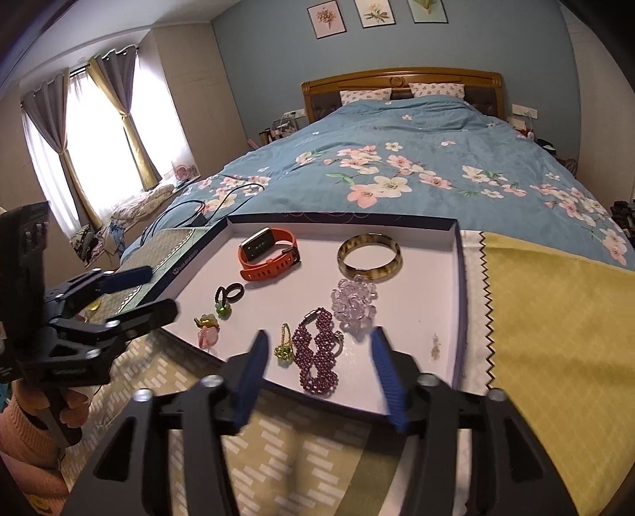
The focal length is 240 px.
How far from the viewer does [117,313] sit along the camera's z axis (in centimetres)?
27.4

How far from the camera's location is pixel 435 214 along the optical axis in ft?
1.29

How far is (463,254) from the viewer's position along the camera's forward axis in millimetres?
170

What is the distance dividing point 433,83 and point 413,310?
6.743 ft

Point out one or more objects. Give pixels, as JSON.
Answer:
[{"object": "purple beaded bracelet", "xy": [317, 354]}, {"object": "clear bead bracelet", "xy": [355, 304]}]

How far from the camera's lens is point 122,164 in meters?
1.66

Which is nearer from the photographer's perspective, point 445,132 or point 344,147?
point 344,147

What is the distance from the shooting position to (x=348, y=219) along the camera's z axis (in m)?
0.26

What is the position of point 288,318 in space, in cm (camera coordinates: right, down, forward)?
(-2.5, 3.7, 20.3)

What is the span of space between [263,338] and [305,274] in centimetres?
13.4

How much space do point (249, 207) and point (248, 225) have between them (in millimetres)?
263

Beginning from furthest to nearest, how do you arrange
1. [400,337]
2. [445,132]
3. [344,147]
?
[445,132] > [344,147] > [400,337]

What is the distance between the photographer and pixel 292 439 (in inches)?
5.03

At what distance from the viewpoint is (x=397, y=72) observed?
142.7 cm

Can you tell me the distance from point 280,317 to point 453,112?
5.676 ft

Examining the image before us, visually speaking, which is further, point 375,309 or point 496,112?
point 496,112

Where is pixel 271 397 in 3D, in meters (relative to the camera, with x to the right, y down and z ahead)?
(-0.033, 0.086, 0.153)

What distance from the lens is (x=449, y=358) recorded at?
142 mm
